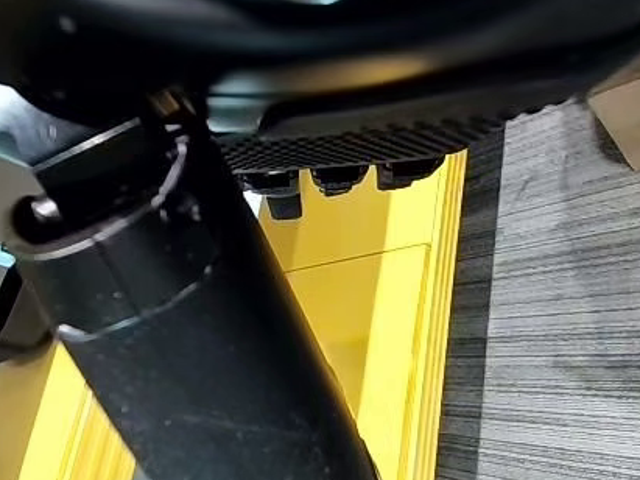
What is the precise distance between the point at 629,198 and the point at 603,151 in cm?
8.5

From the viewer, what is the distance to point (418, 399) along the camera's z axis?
0.558m

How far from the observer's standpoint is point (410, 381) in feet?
1.871

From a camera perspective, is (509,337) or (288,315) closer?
(288,315)

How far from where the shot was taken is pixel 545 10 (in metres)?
0.060

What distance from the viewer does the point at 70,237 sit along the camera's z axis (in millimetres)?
59

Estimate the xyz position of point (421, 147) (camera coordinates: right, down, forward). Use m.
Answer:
(0.018, -0.016, 0.087)

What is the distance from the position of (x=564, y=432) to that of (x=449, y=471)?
0.563 ft

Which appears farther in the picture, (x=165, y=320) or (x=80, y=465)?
(x=80, y=465)

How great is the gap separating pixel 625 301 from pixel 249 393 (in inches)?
26.84

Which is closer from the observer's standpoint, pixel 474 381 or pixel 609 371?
pixel 609 371

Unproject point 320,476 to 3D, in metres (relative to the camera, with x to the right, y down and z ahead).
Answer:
(0.000, 0.039, 0.075)

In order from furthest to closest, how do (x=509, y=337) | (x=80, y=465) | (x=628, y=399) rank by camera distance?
(x=509, y=337) → (x=628, y=399) → (x=80, y=465)

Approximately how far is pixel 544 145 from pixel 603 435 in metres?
0.436

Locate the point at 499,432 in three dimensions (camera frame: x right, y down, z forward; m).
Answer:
(0.252, 0.272, 0.659)

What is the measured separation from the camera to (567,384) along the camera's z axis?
627mm

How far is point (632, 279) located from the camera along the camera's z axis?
2.054ft

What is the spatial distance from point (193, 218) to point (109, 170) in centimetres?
1.2

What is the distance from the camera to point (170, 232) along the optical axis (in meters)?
0.060

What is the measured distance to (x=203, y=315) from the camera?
0.064m

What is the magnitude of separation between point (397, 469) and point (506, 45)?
1.826ft

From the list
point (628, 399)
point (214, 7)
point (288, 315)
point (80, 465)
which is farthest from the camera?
point (628, 399)

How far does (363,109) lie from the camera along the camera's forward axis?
6.8 centimetres
